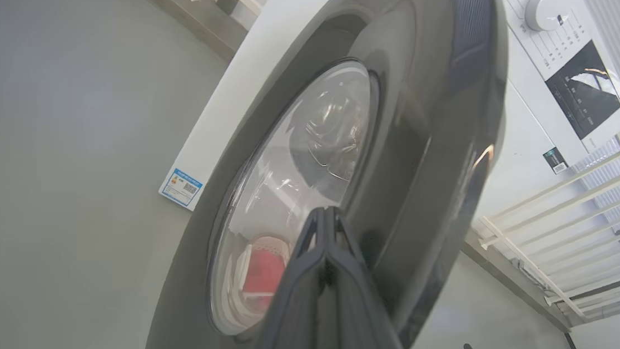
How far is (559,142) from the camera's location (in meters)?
0.467

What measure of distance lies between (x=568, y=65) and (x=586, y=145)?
6.80 inches

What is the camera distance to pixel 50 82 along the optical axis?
63.3 cm

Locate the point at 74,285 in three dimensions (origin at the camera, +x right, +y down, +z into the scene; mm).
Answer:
(-420, 198, 475)

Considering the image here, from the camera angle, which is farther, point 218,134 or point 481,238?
point 481,238

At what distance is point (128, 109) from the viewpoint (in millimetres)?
735

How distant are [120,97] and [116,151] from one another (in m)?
0.178

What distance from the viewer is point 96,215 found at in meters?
0.559

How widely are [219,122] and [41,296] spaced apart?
0.420 meters

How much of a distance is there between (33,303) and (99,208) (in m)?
0.201

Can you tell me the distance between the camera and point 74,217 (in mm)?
530

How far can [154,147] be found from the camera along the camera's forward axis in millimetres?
727

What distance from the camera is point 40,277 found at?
449 mm

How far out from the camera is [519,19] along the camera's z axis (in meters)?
0.377

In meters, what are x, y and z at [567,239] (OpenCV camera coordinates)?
(1.731, 0.431, 1.630)

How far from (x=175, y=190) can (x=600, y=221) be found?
2358 millimetres

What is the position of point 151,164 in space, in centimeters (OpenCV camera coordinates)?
(-39.9, -2.5, 69.8)

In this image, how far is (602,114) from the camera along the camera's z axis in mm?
428

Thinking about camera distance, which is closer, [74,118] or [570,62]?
[570,62]

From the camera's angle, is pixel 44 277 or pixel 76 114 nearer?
pixel 44 277

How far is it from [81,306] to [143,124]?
45.8 cm

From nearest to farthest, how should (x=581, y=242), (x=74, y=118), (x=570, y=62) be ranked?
(x=570, y=62), (x=74, y=118), (x=581, y=242)

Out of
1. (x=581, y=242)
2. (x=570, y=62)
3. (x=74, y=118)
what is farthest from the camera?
(x=581, y=242)
